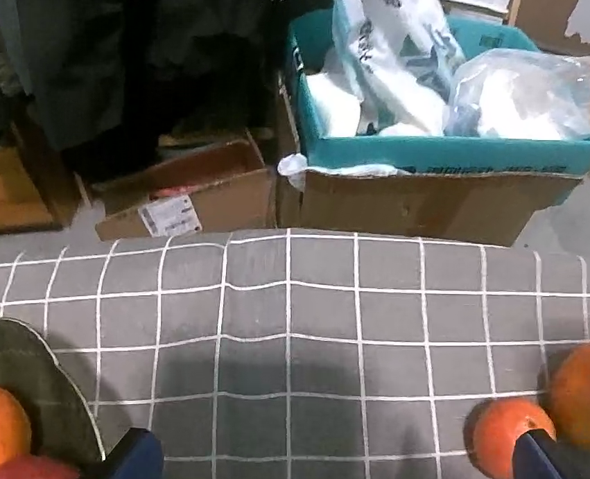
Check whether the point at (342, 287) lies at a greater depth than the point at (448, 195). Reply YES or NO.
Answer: NO
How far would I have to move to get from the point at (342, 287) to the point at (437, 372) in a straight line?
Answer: 7.4 cm
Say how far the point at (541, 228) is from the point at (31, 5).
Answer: 91.7 cm
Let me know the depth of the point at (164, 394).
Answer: 21.0 cm
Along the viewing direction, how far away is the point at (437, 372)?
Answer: 22.2 cm
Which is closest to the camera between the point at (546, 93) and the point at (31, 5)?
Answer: The point at (31, 5)
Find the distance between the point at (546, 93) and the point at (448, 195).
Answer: 17.5 cm
